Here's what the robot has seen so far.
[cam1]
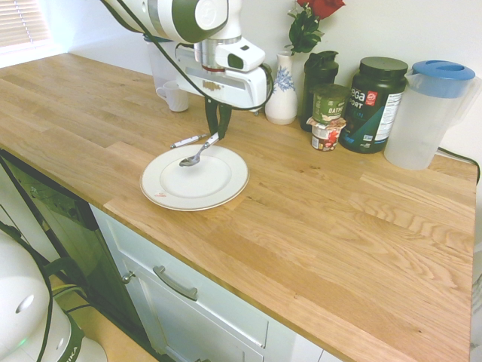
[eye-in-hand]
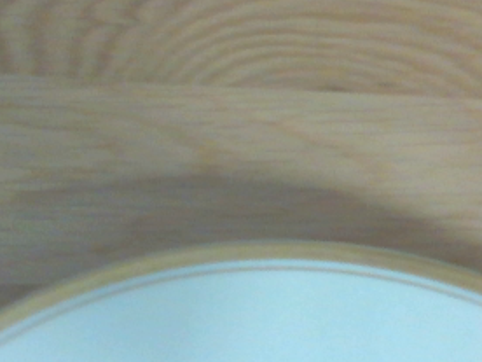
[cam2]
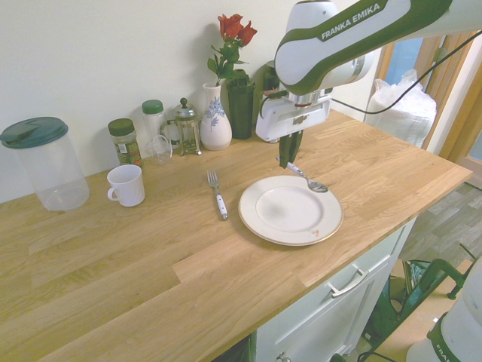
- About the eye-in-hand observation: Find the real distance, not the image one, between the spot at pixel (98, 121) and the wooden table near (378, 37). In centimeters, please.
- 7.0 cm
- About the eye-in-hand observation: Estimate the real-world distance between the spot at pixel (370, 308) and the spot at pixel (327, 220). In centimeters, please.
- 3.3 cm
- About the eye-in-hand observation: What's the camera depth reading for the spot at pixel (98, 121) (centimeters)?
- 25.6 cm
